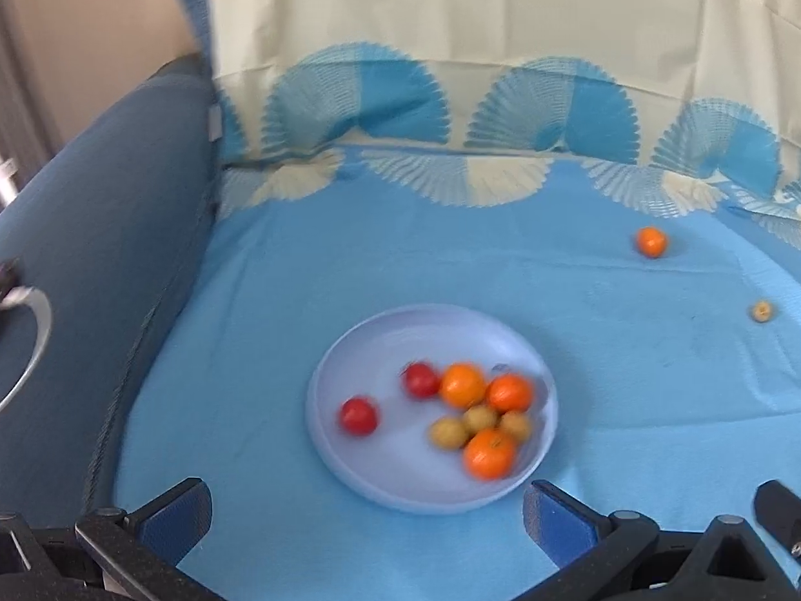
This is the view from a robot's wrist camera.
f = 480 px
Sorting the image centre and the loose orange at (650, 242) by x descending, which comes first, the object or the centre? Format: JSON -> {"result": "the object"}
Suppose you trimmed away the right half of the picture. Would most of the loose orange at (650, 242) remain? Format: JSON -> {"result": "no"}
